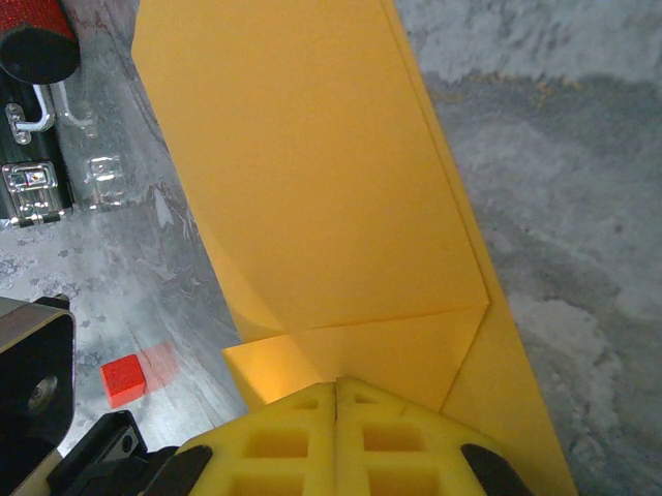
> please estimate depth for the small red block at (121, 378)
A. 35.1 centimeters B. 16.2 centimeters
A
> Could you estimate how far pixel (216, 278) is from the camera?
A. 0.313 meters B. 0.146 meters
B
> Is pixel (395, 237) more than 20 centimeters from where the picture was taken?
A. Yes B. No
B
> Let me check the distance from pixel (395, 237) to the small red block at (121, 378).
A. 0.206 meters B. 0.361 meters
B
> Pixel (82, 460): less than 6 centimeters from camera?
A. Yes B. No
B
